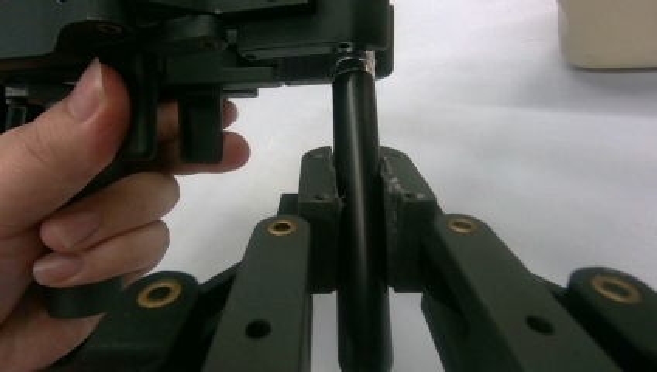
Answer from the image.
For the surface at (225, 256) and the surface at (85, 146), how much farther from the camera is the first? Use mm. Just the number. 153
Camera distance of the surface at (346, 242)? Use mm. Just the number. 88
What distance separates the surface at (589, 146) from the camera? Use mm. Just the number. 166
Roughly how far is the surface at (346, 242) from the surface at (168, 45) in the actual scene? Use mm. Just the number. 79
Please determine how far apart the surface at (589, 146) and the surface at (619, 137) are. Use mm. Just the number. 12
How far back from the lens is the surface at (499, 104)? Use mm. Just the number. 211
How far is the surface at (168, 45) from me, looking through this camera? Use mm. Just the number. 100
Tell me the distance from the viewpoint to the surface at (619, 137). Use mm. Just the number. 162
